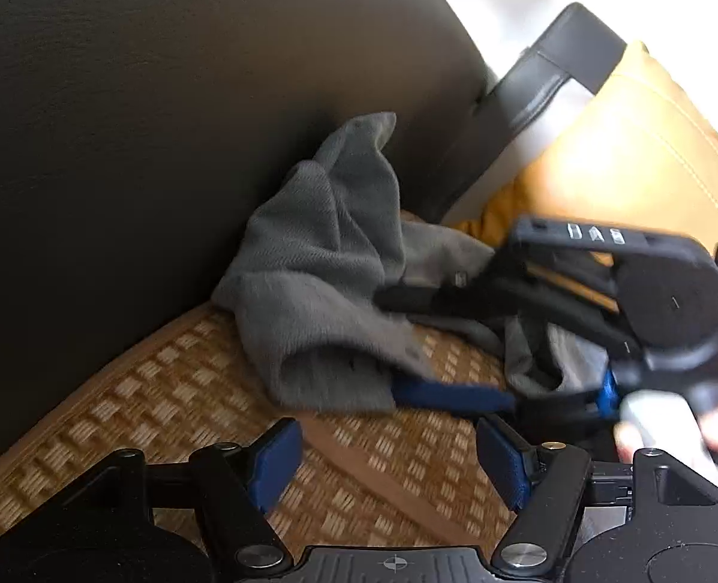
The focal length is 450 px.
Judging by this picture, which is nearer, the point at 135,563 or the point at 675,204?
the point at 135,563

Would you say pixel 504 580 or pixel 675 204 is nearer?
pixel 504 580

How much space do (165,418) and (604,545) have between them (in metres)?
0.167

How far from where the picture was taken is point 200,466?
0.285 feet

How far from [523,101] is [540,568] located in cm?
63.8

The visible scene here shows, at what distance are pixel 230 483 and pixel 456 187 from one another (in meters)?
0.578

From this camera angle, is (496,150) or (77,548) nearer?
(77,548)

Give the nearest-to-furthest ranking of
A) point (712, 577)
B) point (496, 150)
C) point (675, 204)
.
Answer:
point (712, 577)
point (675, 204)
point (496, 150)

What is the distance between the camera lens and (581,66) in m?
0.526

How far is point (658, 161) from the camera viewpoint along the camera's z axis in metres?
0.437

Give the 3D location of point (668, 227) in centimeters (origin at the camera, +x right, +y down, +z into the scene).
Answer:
(36.7, -8.0, 44.0)

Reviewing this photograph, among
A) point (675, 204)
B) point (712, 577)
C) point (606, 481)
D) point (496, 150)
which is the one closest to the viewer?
point (712, 577)

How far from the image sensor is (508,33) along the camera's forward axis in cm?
59.5

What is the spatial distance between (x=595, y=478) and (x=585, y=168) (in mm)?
489

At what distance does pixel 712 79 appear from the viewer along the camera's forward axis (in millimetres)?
500

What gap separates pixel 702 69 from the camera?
502 millimetres

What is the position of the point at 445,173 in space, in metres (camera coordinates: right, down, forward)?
(0.120, -0.165, 0.604)

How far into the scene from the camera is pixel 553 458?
0.086 metres

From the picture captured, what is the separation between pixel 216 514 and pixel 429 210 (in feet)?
1.886

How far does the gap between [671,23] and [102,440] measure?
2.780 ft

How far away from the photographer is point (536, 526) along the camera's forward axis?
62 millimetres

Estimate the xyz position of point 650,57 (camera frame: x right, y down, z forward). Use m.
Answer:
(0.381, -0.317, 0.445)

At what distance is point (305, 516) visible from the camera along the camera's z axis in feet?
0.551
